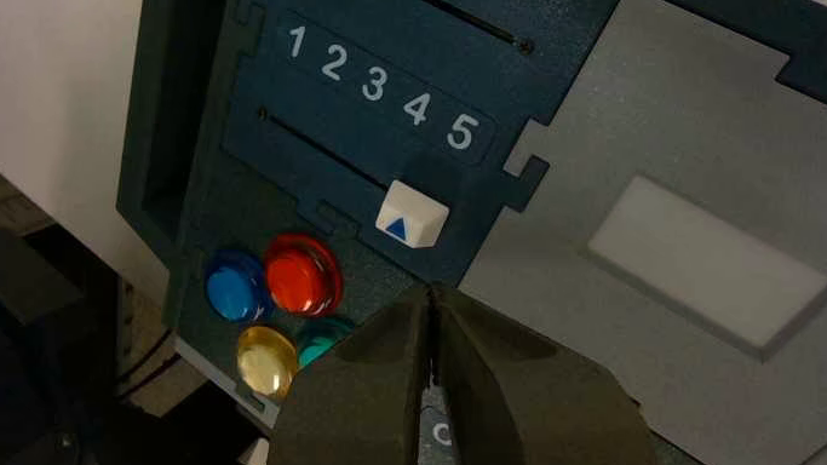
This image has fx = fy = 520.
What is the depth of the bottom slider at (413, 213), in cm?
15.1
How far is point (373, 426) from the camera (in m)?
0.071
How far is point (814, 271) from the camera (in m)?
0.120
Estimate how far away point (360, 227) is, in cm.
17.2
